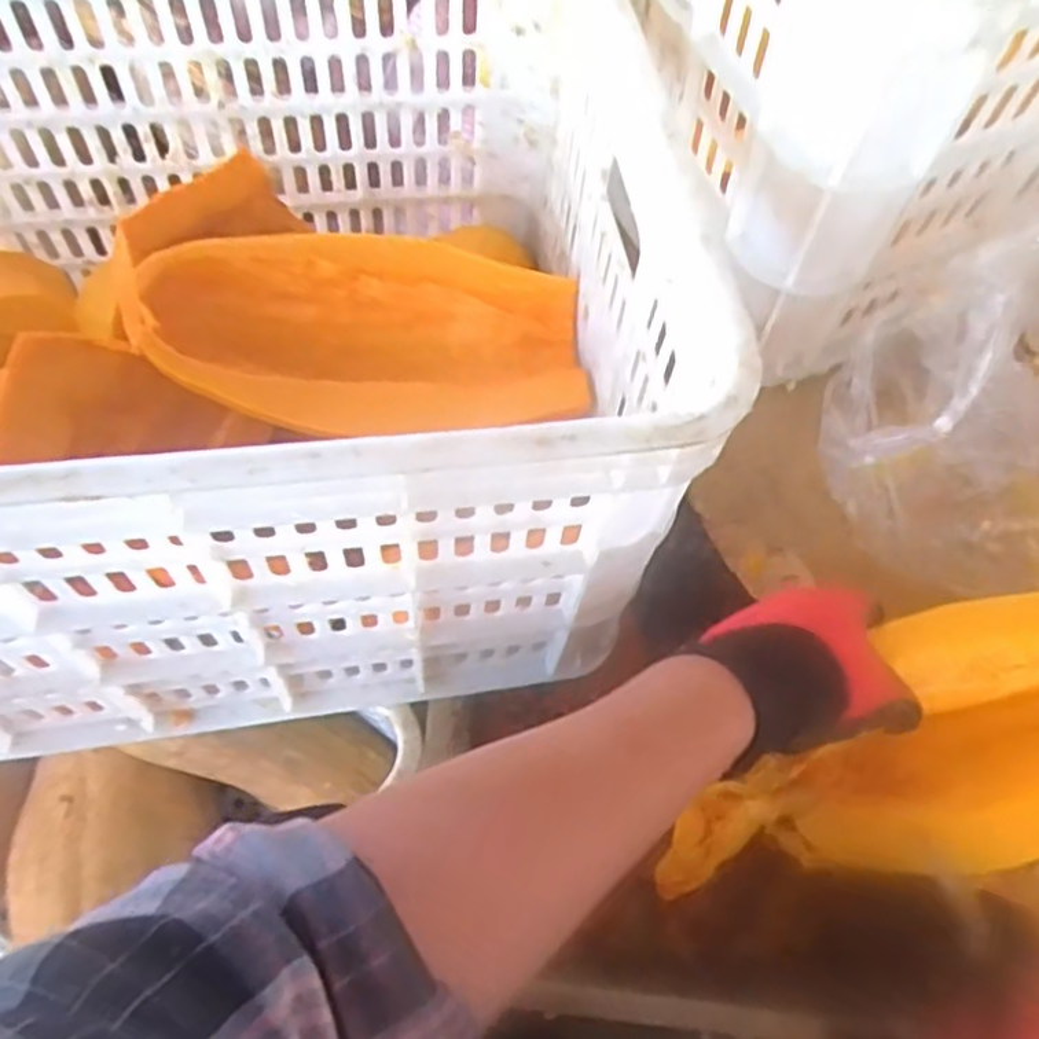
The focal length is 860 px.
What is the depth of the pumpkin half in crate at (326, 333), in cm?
50.2
